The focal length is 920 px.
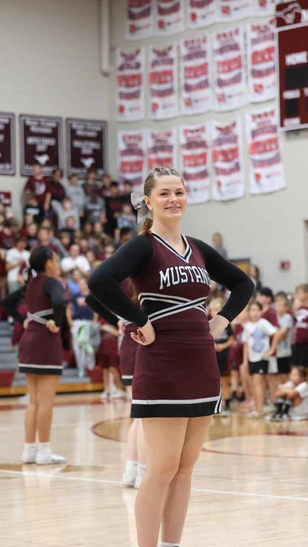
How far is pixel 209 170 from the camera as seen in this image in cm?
2036

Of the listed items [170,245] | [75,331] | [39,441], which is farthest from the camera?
[75,331]

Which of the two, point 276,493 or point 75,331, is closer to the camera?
point 276,493

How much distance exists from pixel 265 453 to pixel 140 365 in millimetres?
5032

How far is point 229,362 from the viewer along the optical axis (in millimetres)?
13922

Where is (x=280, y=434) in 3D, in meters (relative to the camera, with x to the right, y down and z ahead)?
(1.42, 1.81, 10.36)

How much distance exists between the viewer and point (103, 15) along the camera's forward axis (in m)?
22.7

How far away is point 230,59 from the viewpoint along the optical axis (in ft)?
65.1

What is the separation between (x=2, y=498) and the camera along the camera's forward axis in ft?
21.7

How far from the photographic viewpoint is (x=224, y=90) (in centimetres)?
2002

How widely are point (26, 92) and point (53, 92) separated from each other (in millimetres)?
764

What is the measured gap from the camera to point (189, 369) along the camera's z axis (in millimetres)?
3990

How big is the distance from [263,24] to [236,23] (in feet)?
2.76

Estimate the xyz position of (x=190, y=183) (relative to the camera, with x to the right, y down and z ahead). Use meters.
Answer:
(0.83, -2.03, 20.80)

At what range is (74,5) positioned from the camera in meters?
22.7

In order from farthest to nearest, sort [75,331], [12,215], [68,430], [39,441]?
1. [12,215]
2. [75,331]
3. [68,430]
4. [39,441]

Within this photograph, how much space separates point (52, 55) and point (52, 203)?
410cm

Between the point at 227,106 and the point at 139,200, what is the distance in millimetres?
15946

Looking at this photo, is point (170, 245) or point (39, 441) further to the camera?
point (39, 441)

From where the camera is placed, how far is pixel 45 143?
72.4 feet

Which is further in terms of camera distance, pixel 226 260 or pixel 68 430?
pixel 68 430

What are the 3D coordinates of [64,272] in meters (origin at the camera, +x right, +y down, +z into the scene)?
(-1.72, -0.02, 17.78)

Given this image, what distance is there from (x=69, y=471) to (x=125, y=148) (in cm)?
1543
